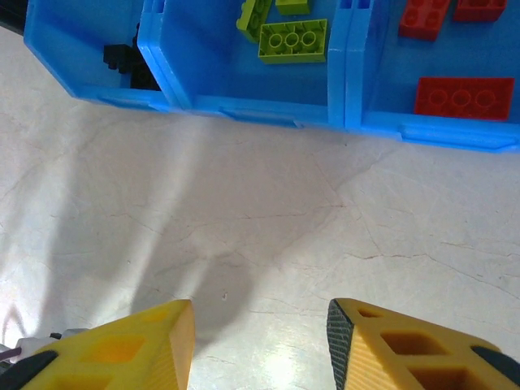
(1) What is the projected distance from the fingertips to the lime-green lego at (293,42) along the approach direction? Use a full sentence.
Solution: The gripper's remaining advance to be level with the lime-green lego at (293,42) is 11.0in.
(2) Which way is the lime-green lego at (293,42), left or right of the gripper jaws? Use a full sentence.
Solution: Relative to the end effector, the lime-green lego at (293,42) falls on the right.
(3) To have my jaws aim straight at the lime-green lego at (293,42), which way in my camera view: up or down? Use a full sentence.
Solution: Seen from the hand camera, aiming at the lime-green lego at (293,42) calls for a shift up.
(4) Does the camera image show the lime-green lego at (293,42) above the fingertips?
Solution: Yes.
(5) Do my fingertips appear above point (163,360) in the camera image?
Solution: Yes.
